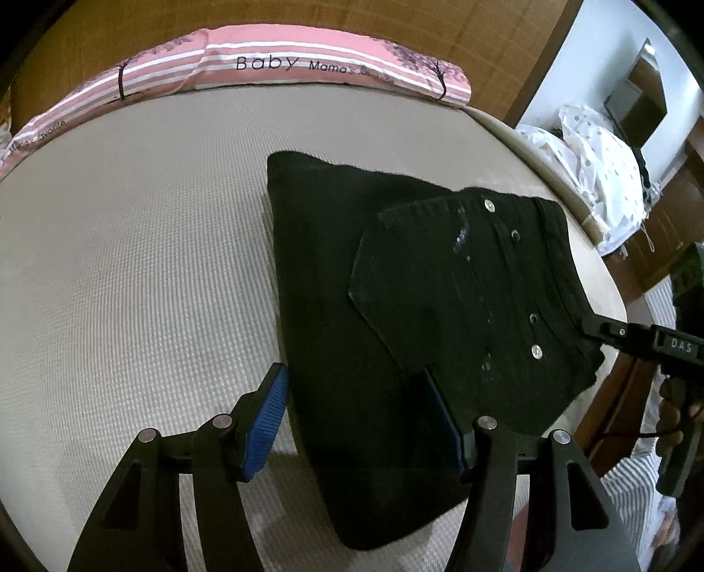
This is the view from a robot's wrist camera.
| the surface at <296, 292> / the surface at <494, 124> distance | 622 mm |
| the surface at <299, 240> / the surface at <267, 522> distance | 148 mm |
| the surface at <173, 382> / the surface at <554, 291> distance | 263 mm |
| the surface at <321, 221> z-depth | 138 mm |
